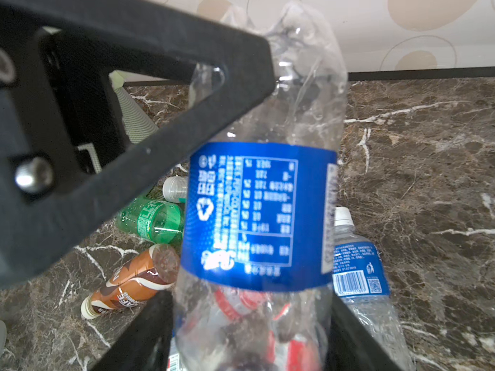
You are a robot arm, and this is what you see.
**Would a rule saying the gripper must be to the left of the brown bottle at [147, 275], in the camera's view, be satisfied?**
no

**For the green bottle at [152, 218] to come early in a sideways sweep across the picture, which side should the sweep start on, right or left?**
left

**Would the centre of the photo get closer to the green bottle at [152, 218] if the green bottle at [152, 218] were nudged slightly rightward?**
yes

